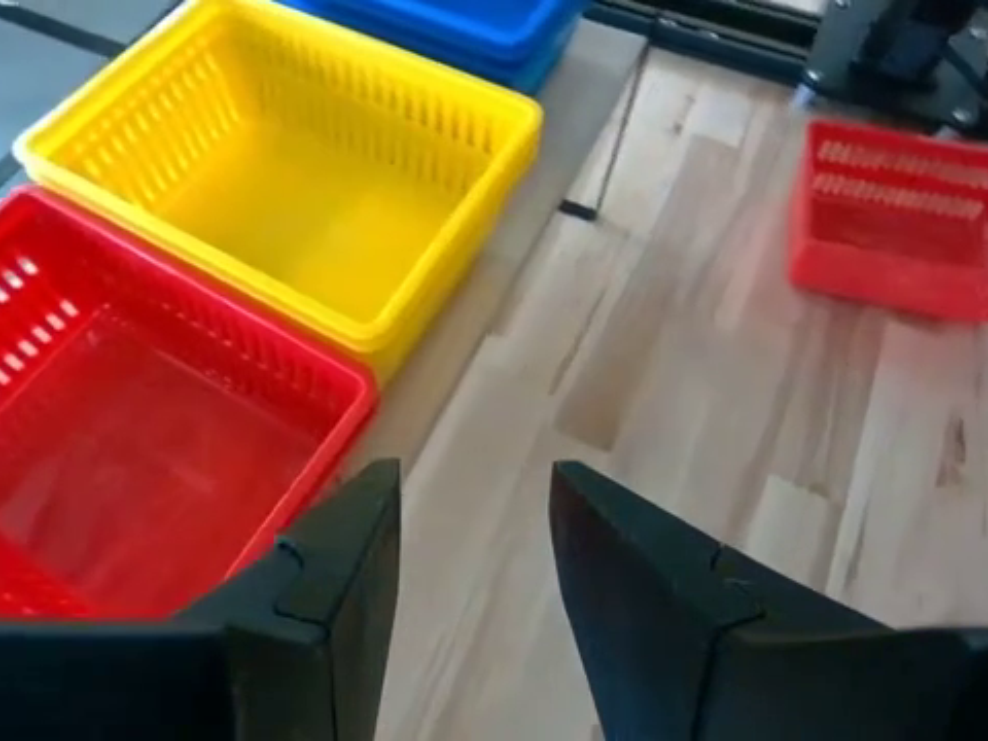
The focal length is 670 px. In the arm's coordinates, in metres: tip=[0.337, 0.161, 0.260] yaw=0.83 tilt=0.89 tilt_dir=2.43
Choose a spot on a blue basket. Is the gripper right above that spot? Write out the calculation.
Blue basket: pixel (519, 73)
Where the gripper would land: (468, 684)
Offset right in the image ≈ 0.025 m
Offset up in the image ≈ 0.205 m
Image right, in the arm's axes = (cos(yaw), sin(yaw)) = (cos(0.83), sin(0.83)) = (0.675, 0.738)
Image up, in the arm's axes = (-sin(yaw), cos(yaw)) = (-0.738, 0.675)
Move = offset right · image right + offset up · image up = 0.025 · (0.675, 0.738) + 0.205 · (-0.738, 0.675) = (-0.134, 0.157) m
New position = tip + move = (0.337, 0.161) + (-0.134, 0.157) = (0.203, 0.318) m
Length of the move = √((-0.134)² + 0.157²) = 0.206 m
Lined up (within 0.02 m)? 0.206 ≥ 0.02, so no
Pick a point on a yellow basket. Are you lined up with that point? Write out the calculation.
Yellow basket: pixel (309, 157)
Where the gripper would land: (468, 684)
Offset right in the image ≈ -0.067 m
Offset up in the image ≈ 0.203 m
Image right, in the arm's axes = (cos(yaw), sin(yaw)) = (cos(0.83), sin(0.83)) = (0.675, 0.738)
Image up, in the arm's axes = (-sin(yaw), cos(yaw)) = (-0.738, 0.675)
Move = offset right · image right + offset up · image up = -0.067 · (0.675, 0.738) + 0.203 · (-0.738, 0.675) = (-0.195, 0.088) m
New position = tip + move = (0.337, 0.161) + (-0.195, 0.088) = (0.142, 0.249) m
Length of the move = √((-0.195)² + 0.088²) = 0.214 m
Lined up (within 0.02 m)? 0.214 ≥ 0.02, so no
